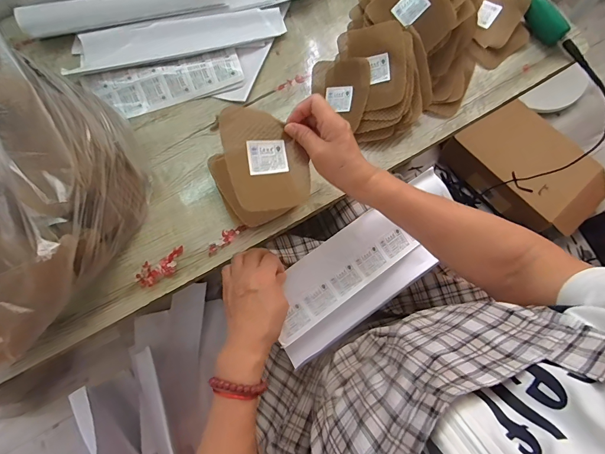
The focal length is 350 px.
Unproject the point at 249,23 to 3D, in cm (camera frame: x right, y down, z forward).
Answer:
(-9.1, -35.4, 62.0)

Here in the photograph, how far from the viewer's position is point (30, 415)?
38.78 inches

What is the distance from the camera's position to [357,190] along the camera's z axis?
410 millimetres

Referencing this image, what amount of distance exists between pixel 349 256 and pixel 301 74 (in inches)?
12.87

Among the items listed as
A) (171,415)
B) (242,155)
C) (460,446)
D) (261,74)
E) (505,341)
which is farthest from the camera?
(171,415)

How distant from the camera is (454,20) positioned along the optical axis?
1.650 ft

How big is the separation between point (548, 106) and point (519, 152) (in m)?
0.266

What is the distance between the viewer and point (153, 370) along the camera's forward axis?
0.864 metres

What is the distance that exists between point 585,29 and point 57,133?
164.3 cm

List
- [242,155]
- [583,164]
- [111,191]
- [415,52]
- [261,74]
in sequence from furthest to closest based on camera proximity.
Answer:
[583,164], [261,74], [415,52], [111,191], [242,155]

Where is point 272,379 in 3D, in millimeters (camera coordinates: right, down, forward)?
(-41, 213, 493)

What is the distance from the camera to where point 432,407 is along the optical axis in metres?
0.229

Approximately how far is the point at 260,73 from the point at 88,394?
2.717ft

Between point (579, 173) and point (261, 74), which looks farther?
point (579, 173)

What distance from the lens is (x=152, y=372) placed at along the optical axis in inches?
34.16

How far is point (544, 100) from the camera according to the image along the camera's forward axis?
3.806ft

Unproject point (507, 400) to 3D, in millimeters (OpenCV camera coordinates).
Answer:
(141, 119, 232)

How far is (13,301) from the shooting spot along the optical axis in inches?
12.95

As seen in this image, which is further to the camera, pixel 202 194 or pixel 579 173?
pixel 579 173

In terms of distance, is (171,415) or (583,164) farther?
(583,164)

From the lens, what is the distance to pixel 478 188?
1.037 m

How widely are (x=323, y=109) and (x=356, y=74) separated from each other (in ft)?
0.618

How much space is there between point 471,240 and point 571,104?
1.099 meters
